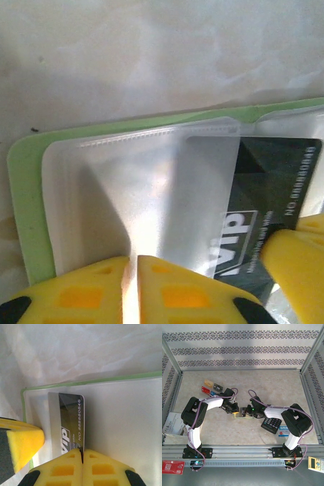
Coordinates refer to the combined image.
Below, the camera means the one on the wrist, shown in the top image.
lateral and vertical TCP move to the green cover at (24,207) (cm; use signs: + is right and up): [-2.6, +3.3]
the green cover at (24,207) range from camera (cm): 6.8
